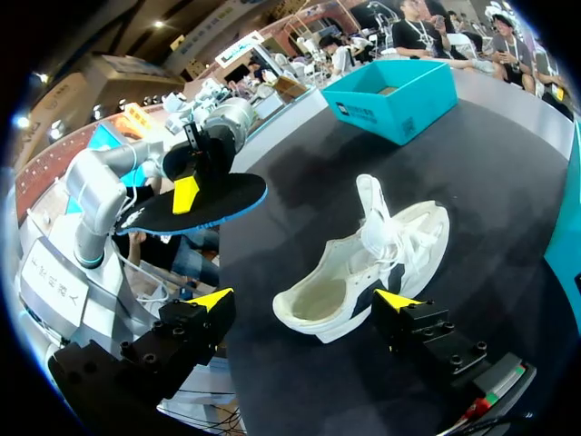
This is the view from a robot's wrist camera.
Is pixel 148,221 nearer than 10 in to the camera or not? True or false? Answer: True
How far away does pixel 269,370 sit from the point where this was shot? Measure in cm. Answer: Approximately 29.0 cm.
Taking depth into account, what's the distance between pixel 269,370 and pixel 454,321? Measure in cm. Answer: 33.6 cm or so.
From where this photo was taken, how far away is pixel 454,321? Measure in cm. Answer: It's about 17.7 cm away.
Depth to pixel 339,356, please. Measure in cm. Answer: About 24.6 cm.
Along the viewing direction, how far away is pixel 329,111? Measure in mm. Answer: It's about 772 mm away.
